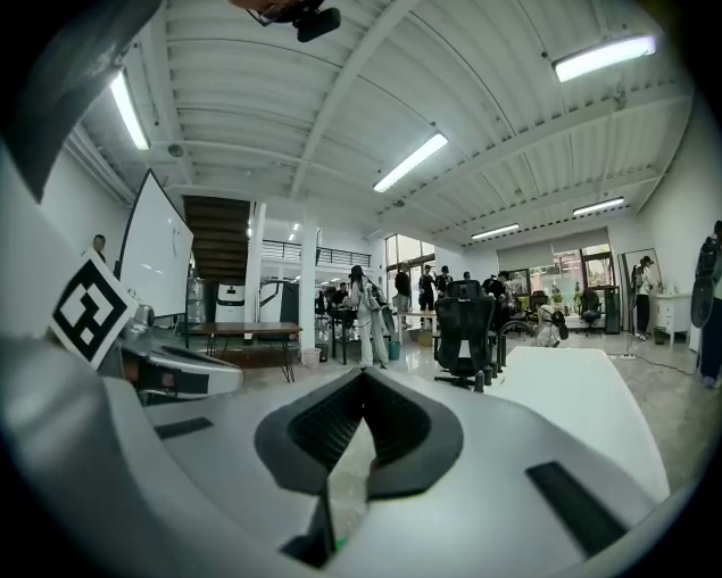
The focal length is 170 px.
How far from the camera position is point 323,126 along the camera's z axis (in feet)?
4.356

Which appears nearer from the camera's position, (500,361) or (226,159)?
(500,361)

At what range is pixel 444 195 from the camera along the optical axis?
2738 millimetres

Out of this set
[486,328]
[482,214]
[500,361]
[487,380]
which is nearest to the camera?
[487,380]

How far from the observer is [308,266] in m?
2.746

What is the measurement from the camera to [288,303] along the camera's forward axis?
292.5 cm

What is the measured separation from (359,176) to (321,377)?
116.99 inches

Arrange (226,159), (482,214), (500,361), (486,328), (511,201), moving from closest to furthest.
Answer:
(500,361) → (486,328) → (226,159) → (511,201) → (482,214)

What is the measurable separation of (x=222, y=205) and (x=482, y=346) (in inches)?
176.36

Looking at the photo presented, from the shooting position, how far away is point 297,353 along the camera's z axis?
8.442 ft

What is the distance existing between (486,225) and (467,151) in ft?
8.311

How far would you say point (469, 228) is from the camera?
3.862 m

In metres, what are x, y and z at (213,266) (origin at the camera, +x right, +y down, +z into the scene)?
(-3.475, -0.505, 3.291)

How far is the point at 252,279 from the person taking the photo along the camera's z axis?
271.8cm

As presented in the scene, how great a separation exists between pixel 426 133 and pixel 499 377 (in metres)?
2.446

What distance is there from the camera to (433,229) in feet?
13.918

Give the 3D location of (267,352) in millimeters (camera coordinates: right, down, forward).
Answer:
(-1411, 962, 2342)

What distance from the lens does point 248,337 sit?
241.5cm

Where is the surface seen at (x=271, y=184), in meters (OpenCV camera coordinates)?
(-1.507, -1.736, 2.415)

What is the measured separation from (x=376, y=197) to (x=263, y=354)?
3.299 metres

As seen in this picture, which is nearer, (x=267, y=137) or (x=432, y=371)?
(x=267, y=137)

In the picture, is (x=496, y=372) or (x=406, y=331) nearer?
(x=496, y=372)

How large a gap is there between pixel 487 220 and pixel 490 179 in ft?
4.987
